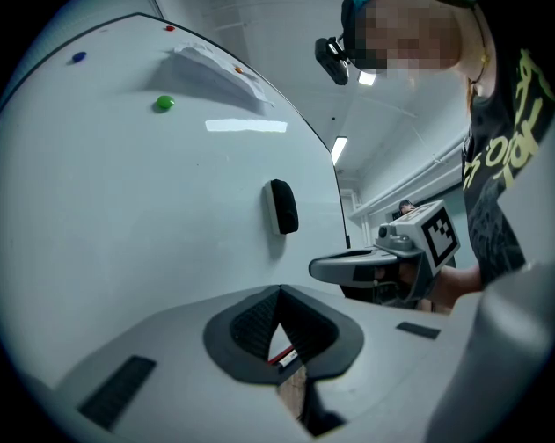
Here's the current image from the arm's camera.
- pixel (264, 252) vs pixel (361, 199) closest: pixel (264, 252)
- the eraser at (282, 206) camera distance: 229 mm
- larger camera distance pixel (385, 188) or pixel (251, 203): pixel (385, 188)
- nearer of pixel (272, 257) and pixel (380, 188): pixel (272, 257)
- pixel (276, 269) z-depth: 233 mm
